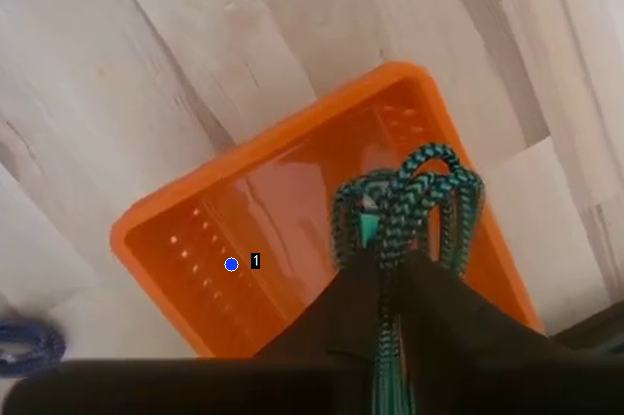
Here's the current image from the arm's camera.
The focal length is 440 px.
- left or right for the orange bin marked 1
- The orange bin marked 1? left.
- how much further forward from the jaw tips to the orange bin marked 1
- Something like 7.7cm.
